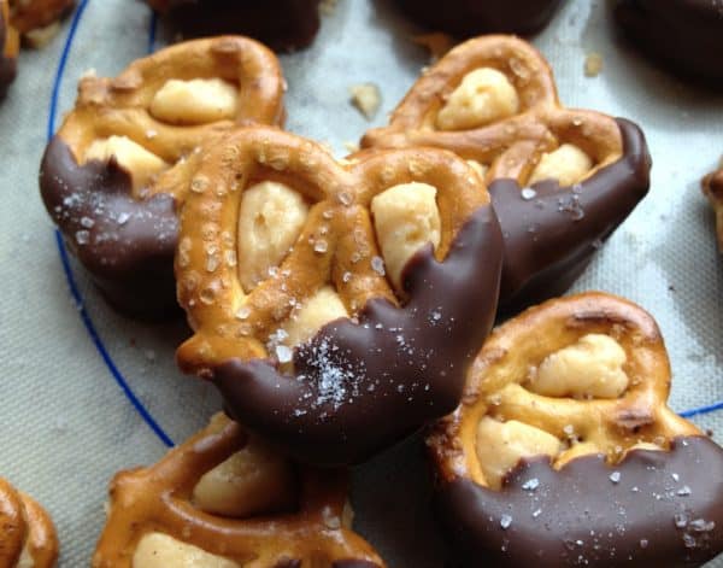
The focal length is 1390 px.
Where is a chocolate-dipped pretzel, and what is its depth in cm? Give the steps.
Position in the image: (335, 288)
Opposite edges: (193, 185), (463, 380)
Apparent size = √((463 − 193)² + (380 − 185)²) = 333 px
True size ≈ 4.7 cm
Depth = focal length × true size ÷ apparent size = 1390 × 4.7 ÷ 333 = 19.6 cm
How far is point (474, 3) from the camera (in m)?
0.246
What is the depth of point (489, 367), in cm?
20.8
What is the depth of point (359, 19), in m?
0.263
